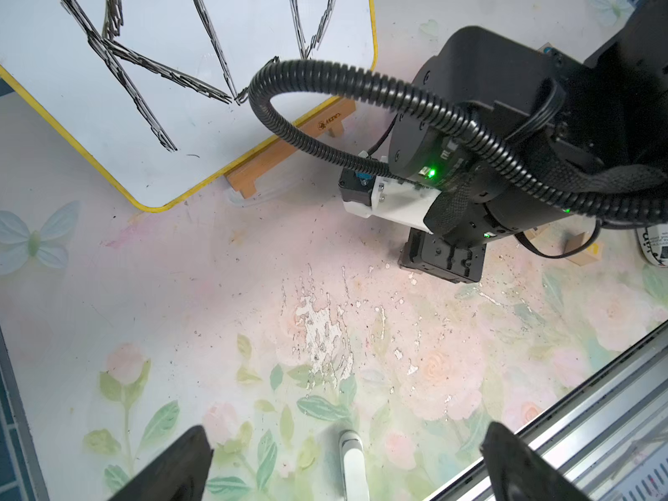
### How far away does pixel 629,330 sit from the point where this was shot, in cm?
36.2 centimeters

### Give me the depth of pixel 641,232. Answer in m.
0.388 meters

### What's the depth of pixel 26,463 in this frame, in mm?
309 millimeters

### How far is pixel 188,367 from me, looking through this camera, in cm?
33.4 centimeters

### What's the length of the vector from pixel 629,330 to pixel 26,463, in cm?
75.7 centimeters

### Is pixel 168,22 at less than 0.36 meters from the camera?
yes

